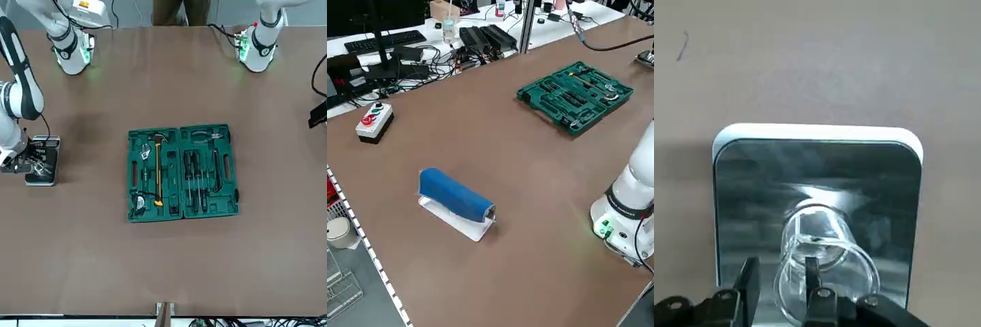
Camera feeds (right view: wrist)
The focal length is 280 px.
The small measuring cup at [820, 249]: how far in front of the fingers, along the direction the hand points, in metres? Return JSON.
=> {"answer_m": 0.013}
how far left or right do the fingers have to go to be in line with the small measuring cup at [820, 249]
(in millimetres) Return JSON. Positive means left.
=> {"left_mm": -22}
